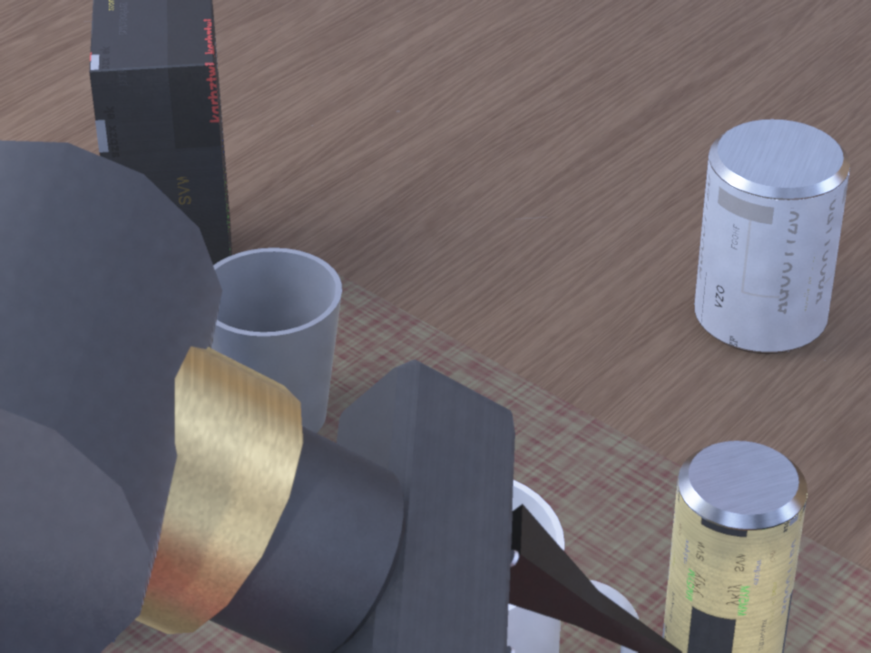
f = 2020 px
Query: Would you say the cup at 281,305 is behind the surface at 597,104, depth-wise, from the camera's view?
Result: Nope
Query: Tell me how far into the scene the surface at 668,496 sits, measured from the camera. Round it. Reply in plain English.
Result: Estimated at 102 cm.
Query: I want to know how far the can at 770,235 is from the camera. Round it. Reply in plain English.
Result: Looks like 105 cm.
